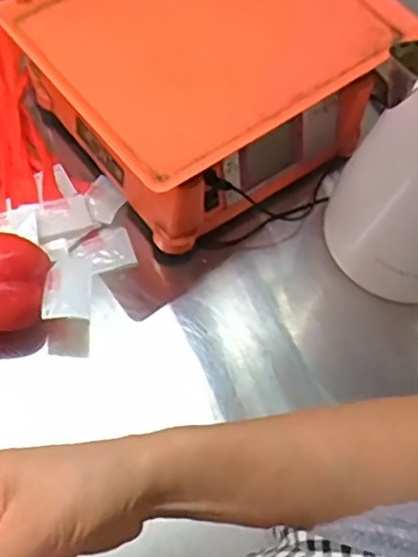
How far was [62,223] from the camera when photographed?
2.036 ft

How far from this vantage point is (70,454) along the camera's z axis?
1.095ft

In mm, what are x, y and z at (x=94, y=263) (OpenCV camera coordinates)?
(-107, -13, 619)

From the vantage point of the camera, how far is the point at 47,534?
0.30 meters

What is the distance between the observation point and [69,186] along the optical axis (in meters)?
0.65

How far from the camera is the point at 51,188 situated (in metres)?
0.65

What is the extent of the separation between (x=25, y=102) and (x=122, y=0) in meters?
0.15

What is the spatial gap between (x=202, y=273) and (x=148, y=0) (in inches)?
10.31

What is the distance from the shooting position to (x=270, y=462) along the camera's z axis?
34.7 centimetres

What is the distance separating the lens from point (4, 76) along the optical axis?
0.72 m

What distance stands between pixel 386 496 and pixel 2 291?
326 millimetres

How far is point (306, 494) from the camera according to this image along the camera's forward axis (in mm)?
349

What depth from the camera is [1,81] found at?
711 mm

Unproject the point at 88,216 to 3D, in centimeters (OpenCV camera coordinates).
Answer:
(-11.5, -5.8, 62.9)

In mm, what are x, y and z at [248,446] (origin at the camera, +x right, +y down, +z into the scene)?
(21, 89, 347)
